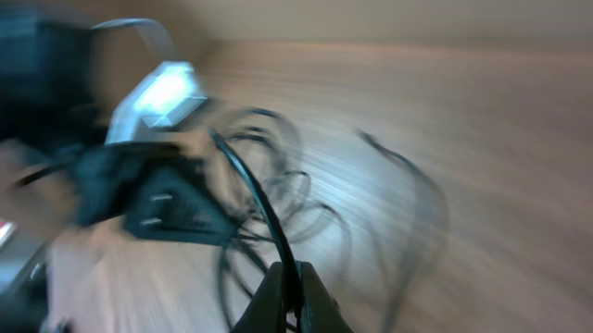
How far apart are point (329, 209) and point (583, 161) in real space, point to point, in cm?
24.0 cm
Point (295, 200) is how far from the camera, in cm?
41.2 cm
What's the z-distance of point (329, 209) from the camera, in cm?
37.2 cm
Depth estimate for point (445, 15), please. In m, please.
0.365 m
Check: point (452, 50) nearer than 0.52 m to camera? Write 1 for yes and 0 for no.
1
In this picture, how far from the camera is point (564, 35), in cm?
30.2 cm
